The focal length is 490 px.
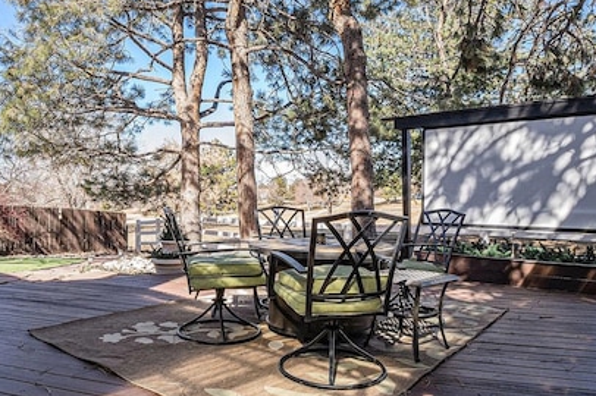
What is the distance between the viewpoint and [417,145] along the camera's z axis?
10.2m

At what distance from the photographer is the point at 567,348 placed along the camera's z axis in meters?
3.32

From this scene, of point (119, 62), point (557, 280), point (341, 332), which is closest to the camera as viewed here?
point (341, 332)

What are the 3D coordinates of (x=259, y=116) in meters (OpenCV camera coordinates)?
(-0.75, -1.52, 9.13)

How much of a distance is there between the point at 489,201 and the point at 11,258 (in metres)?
10.9

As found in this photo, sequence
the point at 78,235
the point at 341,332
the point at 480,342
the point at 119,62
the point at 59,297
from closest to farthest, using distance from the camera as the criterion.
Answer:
the point at 341,332
the point at 480,342
the point at 59,297
the point at 119,62
the point at 78,235

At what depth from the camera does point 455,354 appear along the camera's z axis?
313 cm

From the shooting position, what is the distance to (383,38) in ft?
34.6

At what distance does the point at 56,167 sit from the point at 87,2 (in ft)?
11.6

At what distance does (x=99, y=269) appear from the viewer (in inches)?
310

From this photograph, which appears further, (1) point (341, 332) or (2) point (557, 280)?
(2) point (557, 280)

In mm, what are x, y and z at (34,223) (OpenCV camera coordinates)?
(-7162, 696, 12736)

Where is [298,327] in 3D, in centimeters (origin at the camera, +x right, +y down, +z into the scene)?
(0, 88, 332)

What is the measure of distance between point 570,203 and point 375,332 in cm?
383

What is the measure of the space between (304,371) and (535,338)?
6.01ft

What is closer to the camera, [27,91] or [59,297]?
[59,297]

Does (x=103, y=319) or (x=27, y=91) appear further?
(x=27, y=91)

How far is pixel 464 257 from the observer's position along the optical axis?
6452 mm

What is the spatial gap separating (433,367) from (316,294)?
0.85 meters

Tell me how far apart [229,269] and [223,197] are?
1133 centimetres

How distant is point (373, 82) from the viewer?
8.57m

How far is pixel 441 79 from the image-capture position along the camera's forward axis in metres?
9.40

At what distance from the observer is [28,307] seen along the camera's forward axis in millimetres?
4319
